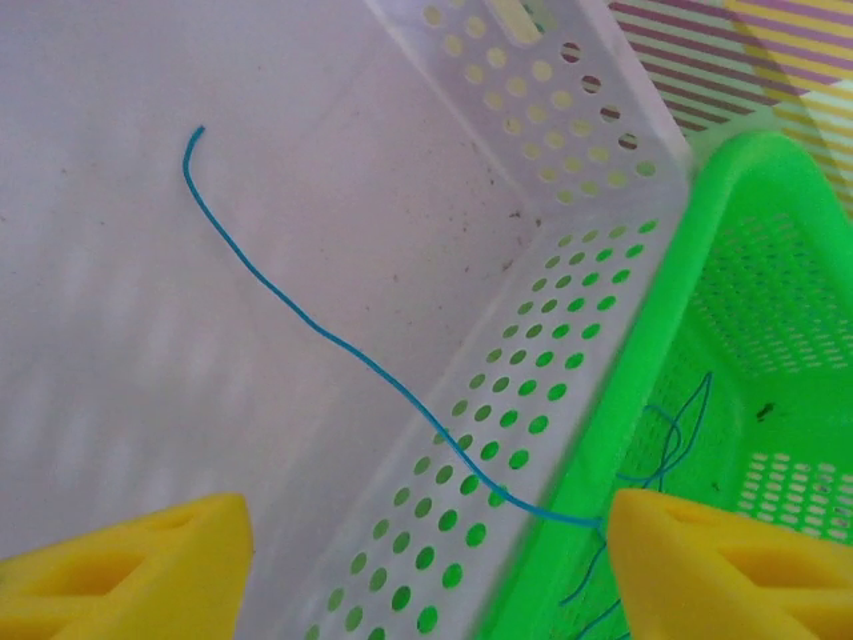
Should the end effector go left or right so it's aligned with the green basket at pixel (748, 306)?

Right

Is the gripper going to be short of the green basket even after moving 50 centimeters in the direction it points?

No

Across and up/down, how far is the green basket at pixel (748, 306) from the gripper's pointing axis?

19.2 centimeters to the right / 5.5 centimeters down

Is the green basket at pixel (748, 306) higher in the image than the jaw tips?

Yes

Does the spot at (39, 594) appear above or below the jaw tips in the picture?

Below

